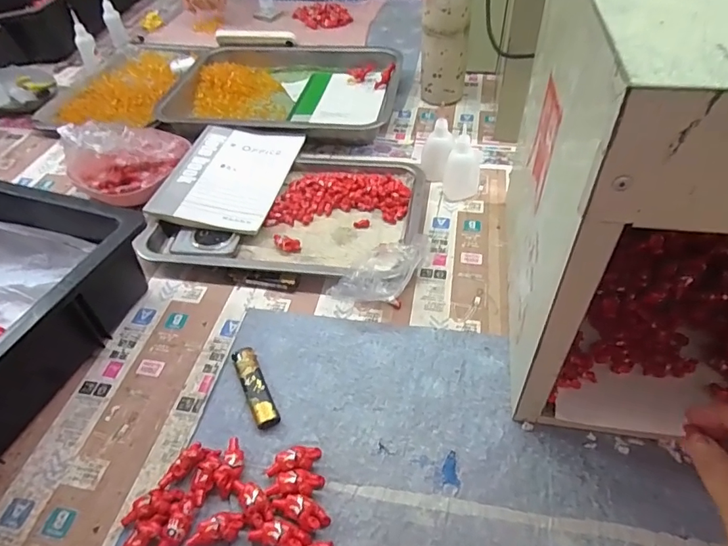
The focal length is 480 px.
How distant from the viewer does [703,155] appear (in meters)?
0.210

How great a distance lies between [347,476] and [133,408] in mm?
199

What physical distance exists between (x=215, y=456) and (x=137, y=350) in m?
0.152

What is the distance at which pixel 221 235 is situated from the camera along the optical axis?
21.69 inches

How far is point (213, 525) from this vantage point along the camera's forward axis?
338 mm

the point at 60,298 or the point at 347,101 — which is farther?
the point at 347,101

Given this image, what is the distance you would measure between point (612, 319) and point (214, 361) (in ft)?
1.201

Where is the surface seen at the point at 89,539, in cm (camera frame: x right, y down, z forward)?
(-19.9, 19.3, 34.8)

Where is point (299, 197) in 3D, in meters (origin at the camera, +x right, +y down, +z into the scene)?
(-0.079, -0.093, 0.595)

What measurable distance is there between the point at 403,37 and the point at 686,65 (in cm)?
82.1

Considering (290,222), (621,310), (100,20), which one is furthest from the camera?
(100,20)

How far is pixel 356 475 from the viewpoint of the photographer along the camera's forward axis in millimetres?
370

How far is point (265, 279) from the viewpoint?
1.662ft

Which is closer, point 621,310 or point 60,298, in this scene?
point 60,298

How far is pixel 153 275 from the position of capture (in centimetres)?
52.1

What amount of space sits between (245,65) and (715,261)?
73.7cm

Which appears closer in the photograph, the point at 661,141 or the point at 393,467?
the point at 661,141

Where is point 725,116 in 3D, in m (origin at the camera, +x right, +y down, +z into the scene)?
(0.147, -0.064, 0.196)

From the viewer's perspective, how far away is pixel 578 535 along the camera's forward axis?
1.093 ft

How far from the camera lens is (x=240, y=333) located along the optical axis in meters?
0.467

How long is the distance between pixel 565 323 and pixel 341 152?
45.7cm

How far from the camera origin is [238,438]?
0.392 meters

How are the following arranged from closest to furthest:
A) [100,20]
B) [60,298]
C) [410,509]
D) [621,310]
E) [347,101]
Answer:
[410,509], [60,298], [621,310], [347,101], [100,20]
